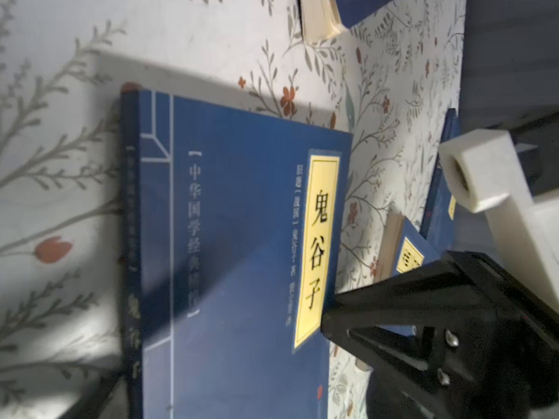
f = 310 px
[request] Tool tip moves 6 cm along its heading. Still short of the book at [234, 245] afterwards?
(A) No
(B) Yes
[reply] (A)
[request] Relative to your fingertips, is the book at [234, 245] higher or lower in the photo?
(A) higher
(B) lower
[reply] (A)
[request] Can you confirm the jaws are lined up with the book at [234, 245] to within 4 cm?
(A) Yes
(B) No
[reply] (A)
